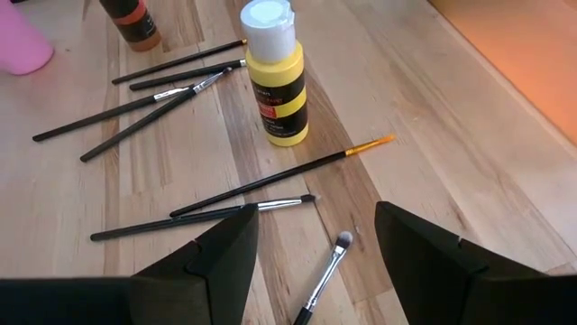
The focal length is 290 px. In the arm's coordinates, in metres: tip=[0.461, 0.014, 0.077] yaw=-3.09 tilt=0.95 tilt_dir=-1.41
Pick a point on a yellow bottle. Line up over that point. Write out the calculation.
Yellow bottle: pixel (275, 57)
Going straight down, the gripper lands at: (331, 265)
Error right in the image ≈ -0.022 m
Error up in the image ≈ 0.087 m
Image right, in the arm's axes = (cos(yaw), sin(yaw)) = (cos(-3.09), sin(-3.09)) = (-0.999, -0.052)
Image up, in the arm's axes = (-sin(yaw), cos(yaw)) = (0.052, -0.999)
Move = error right × image right + error up × image up = -0.022 × (-0.999, -0.052) + 0.087 × (0.052, -0.999) = (0.027, -0.086) m
Target = tip + move = (0.461, 0.014) + (0.027, -0.086) = (0.488, -0.072) m
Distance to move = √(0.027² + (-0.086)²) = 0.090 m
Lined up before moving (within 0.02 m)? 0.090 ≥ 0.02, so no
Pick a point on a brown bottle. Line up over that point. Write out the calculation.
Brown bottle: pixel (135, 28)
Going straight down, the gripper lands at: (331, 265)
Error right in the image ≈ -0.172 m
Error up in the image ≈ 0.215 m
Image right, in the arm's axes = (cos(yaw), sin(yaw)) = (cos(-3.09), sin(-3.09)) = (-0.999, -0.052)
Image up, in the arm's axes = (-sin(yaw), cos(yaw)) = (0.052, -0.999)
Move = error right × image right + error up × image up = -0.172 × (-0.999, -0.052) + 0.215 × (0.052, -0.999) = (0.183, -0.206) m
Target = tip + move = (0.461, 0.014) + (0.183, -0.206) = (0.644, -0.192) m
Distance to move = √(0.183² + (-0.206)²) = 0.276 m
Lined up before moving (within 0.02 m)? 0.276 ≥ 0.02, so no
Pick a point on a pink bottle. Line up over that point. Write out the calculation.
Pink bottle: pixel (27, 51)
Going straight down, the gripper lands at: (331, 265)
Error right in the image ≈ -0.284 m
Error up in the image ≈ 0.202 m
Image right, in the arm's axes = (cos(yaw), sin(yaw)) = (cos(-3.09), sin(-3.09)) = (-0.999, -0.052)
Image up, in the arm's axes = (-sin(yaw), cos(yaw)) = (0.052, -0.999)
Move = error right × image right + error up × image up = -0.284 × (-0.999, -0.052) + 0.202 × (0.052, -0.999) = (0.294, -0.187) m
Target = tip + move = (0.461, 0.014) + (0.294, -0.187) = (0.755, -0.173) m
Distance to move = √(0.294² + (-0.187)²) = 0.348 m
Lined up before moving (within 0.02 m)? 0.348 ≥ 0.02, so no
